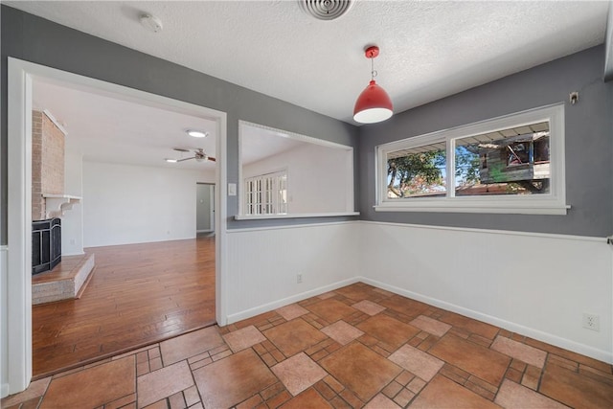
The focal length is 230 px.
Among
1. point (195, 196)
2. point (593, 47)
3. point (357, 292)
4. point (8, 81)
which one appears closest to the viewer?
point (8, 81)

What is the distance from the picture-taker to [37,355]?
184 centimetres

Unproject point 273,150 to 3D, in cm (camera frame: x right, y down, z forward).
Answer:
(-76, -124, 534)

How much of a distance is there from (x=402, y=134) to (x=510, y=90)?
44.6 inches

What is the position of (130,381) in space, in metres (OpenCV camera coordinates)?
(-1.21, 1.22, 1.59)

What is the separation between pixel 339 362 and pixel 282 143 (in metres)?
3.87

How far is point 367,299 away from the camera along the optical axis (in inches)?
117

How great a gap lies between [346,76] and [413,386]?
263cm

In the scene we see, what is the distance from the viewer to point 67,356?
1.84 m

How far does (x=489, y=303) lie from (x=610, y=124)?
178 centimetres

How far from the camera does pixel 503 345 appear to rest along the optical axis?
2002 millimetres

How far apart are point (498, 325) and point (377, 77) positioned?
274 cm

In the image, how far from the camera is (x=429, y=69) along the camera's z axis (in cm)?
217

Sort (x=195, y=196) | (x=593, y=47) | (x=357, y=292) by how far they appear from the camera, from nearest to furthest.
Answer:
(x=593, y=47), (x=357, y=292), (x=195, y=196)

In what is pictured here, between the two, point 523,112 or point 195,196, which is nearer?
point 523,112

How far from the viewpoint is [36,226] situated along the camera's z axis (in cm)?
327

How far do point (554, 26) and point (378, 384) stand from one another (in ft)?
9.21

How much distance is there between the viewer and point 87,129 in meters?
3.90

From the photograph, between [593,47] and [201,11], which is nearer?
[201,11]

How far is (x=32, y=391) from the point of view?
4.92 feet

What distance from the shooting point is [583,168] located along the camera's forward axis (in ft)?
6.20

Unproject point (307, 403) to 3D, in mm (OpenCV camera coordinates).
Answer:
(9, 1229, 1423)

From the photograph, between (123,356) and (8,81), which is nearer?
(8,81)
